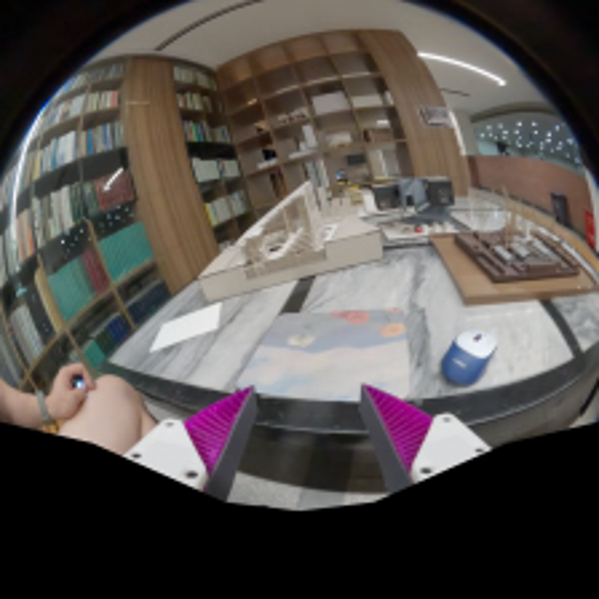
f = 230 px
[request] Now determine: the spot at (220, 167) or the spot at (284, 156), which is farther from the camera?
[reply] The spot at (284, 156)
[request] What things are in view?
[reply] There are bookshelves, a marbled table, a computer mouse, a mouse pad or mat, a white card, architectural-looking models, a person's hand and knee, and gripper jaws.
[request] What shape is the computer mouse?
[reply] A rounded oval
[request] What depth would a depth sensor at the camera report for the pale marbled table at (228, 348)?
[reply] 44 cm
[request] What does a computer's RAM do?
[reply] It temporarily holds the data and programs the computer is currently using.
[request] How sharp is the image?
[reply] It is rather soft and low in resolution, with strong fisheye distortion.
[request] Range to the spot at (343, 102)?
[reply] 218 cm
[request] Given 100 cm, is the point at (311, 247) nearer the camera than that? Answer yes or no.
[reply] Yes
